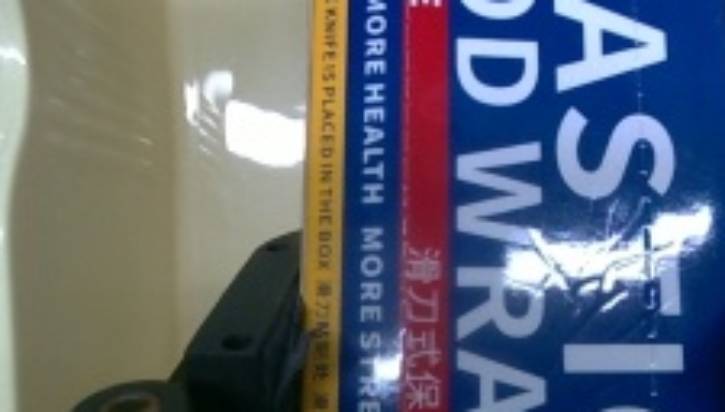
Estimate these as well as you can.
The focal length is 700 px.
I'm wondering how far the box @ x=526, y=217 is from the spot at x=452, y=27. Don't guess: give "null" if it isn't shown.
approximately 26 millimetres
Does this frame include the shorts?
no
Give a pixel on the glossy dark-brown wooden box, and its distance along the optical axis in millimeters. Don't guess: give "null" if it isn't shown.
null
From the camera, how far is the spot at x=156, y=352?
approximately 303 millimetres
